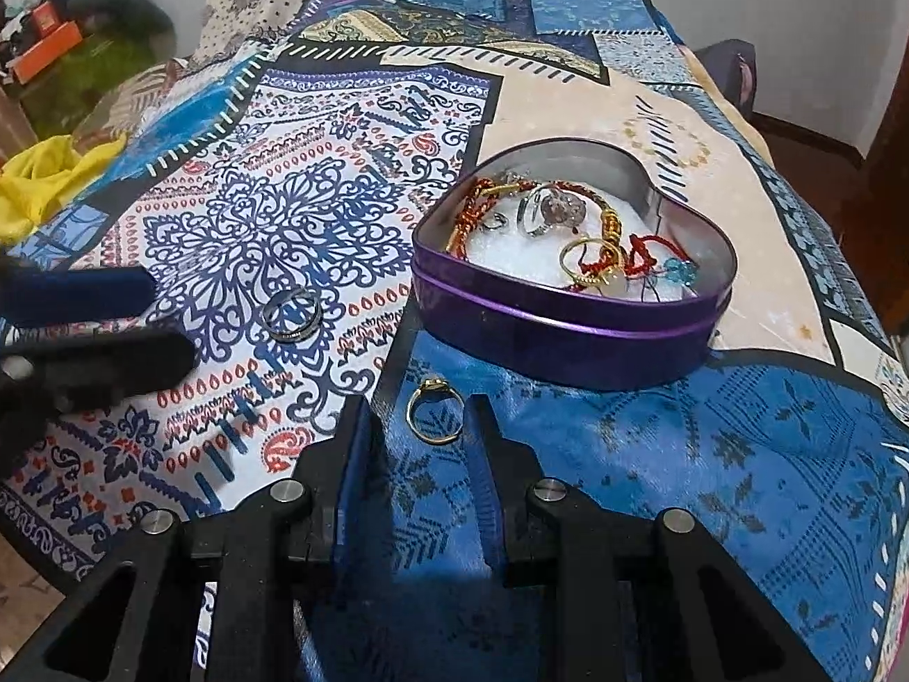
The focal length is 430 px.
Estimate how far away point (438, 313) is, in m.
0.13
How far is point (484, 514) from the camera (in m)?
0.08
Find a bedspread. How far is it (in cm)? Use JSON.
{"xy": [337, 96], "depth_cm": 25.3}
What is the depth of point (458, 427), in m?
0.12
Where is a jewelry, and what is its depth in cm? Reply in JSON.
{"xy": [433, 388], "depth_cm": 12.8}
